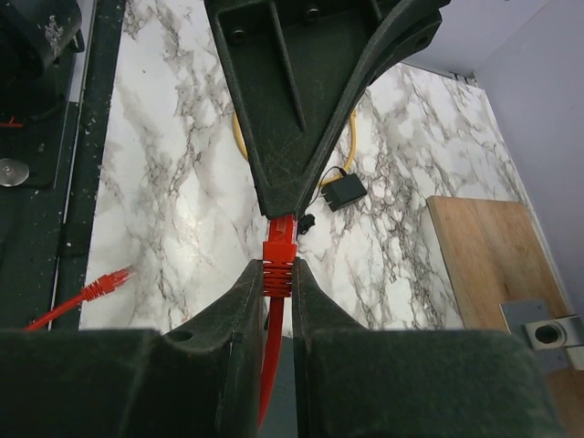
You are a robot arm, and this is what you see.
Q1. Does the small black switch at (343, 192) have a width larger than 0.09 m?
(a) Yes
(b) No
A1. b

